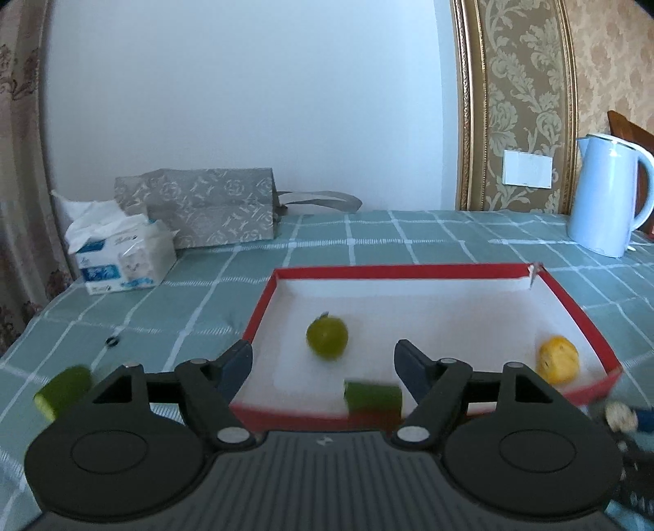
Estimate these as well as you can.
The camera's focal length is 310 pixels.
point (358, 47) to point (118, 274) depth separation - 247 mm
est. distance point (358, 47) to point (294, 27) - 169 mm
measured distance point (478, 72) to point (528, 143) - 230 mm
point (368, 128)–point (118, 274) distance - 635 mm
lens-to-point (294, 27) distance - 576 mm
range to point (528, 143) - 616 mm
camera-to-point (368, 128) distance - 699 mm
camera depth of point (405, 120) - 687 mm
